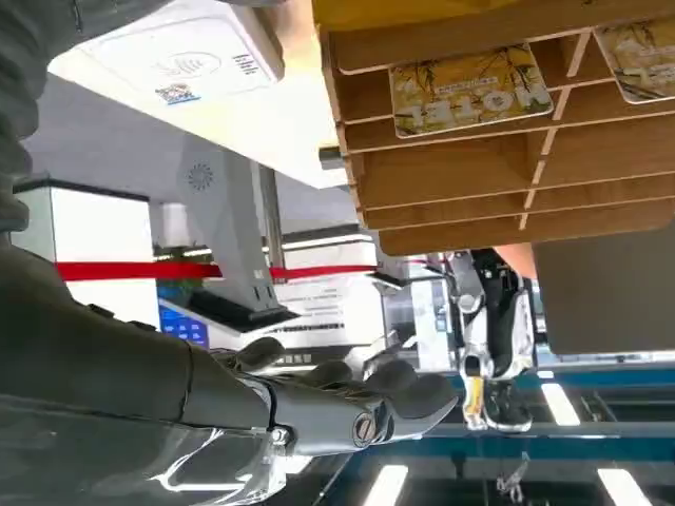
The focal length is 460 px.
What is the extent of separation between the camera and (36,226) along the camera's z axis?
3.20m

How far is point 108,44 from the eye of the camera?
0.722 ft

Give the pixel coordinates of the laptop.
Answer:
(671, 269)

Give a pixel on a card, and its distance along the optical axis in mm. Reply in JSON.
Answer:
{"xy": [470, 89], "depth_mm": 168}

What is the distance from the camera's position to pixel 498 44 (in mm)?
172

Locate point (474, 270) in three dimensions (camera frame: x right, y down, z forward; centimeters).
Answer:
(60.5, 7.7, 202.4)

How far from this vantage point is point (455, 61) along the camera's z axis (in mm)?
177

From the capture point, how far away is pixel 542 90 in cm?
15.9

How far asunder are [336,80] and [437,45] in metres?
0.04

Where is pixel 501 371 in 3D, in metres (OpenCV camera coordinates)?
(0.742, 0.538, 2.060)

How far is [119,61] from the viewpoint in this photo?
0.767ft

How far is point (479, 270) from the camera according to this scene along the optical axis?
2.08 meters

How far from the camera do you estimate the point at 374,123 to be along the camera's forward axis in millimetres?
229
